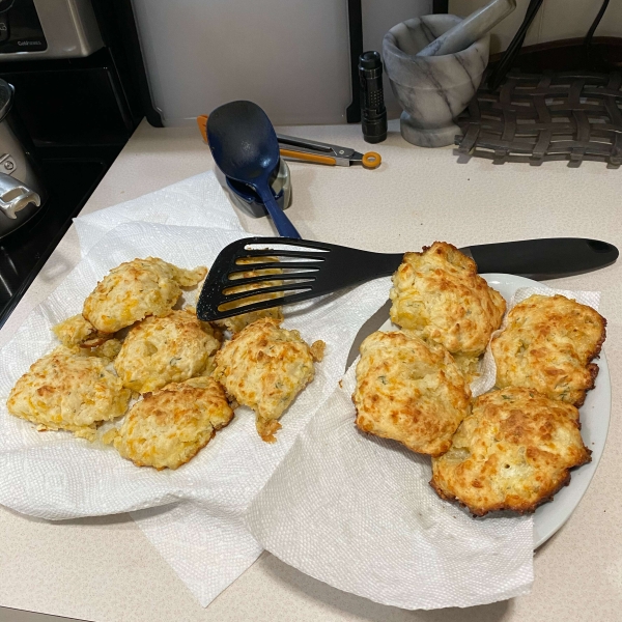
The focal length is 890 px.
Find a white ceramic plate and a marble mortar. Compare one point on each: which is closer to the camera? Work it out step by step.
White ceramic plate: at (589, 429), depth ~ 59.0 cm
Marble mortar: at (431, 79), depth ~ 83.7 cm
Compare the depths: 59.0 < 83.7
Answer: white ceramic plate
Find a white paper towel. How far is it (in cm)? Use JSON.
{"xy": [389, 515], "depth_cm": 58.6}
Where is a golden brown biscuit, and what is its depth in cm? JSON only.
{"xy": [511, 452], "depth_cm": 57.3}
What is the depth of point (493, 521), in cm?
57.3
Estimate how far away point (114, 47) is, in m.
0.95
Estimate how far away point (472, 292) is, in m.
0.66
